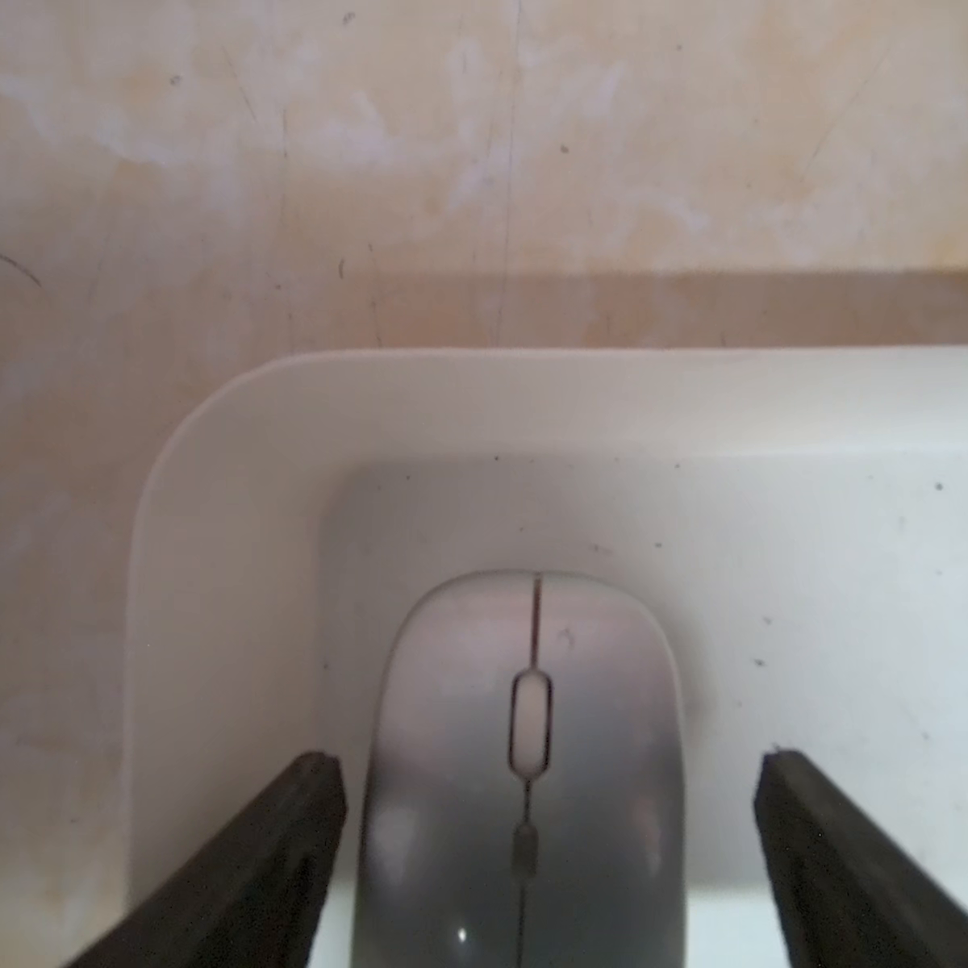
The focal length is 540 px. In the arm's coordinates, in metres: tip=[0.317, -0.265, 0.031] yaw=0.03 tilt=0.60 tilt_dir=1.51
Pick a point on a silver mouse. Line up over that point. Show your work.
Silver mouse: at (517, 639)
Spot straight below the gripper: (542, 784)
Error right in the picture ≈ -0.004 m
Error up in the picture ≈ 0.024 m
Picture right, in the arm's axes = (cos(yaw), sin(yaw)) = (cos(0.03), sin(0.03)) = (1.000, 0.030)
Picture up, in the arm's axes = (-sin(yaw), cos(yaw)) = (-0.030, 1.000)
Move = error right * picture right + error up * picture up = -0.004 * (1.000, 0.030) + 0.024 * (-0.030, 1.000) = (-0.005, 0.024) m
Target = tip + move = (0.317, -0.265) + (-0.005, 0.024) = (0.312, -0.241) m
Length of the move = sqrt((-0.005)^2 + 0.024^2) = 0.025 m
Lined up before moving (within 0.02 m)? 0.025 >= 0.02, so no
